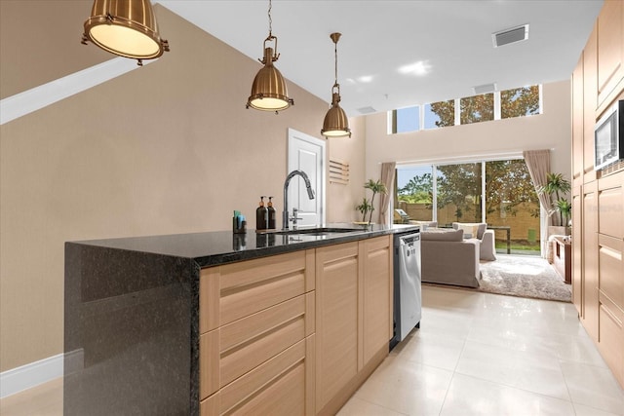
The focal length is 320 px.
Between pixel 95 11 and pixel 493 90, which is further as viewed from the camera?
pixel 493 90

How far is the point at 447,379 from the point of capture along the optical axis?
6.49 ft

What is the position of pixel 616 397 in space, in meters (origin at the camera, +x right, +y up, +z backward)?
(1.68, -1.04, -1.77)

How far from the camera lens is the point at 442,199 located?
783 cm

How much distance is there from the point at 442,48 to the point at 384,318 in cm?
279

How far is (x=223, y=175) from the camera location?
3.28 m

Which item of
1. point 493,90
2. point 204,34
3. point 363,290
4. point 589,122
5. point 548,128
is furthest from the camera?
point 548,128

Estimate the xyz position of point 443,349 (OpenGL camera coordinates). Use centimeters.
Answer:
(98, -106, -241)

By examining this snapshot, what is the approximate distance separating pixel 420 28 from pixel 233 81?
6.24 feet

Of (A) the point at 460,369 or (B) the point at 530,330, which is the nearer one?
(A) the point at 460,369

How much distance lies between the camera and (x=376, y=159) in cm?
840

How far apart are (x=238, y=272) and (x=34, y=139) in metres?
1.86

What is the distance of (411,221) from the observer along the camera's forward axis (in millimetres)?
8023

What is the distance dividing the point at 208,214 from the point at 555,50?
3874 mm

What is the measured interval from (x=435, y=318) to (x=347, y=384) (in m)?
1.68

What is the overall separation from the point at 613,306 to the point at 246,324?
2156 millimetres

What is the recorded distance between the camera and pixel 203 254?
0.93 meters

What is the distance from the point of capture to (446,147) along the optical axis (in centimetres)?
758

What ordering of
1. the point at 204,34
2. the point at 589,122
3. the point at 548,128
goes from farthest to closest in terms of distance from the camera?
the point at 548,128 > the point at 204,34 > the point at 589,122

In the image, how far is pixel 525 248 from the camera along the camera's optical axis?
6.94 metres

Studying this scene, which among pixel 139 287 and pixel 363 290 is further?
pixel 363 290

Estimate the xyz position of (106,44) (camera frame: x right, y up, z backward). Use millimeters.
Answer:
(-824, 657, -1294)

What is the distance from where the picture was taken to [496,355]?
7.55ft
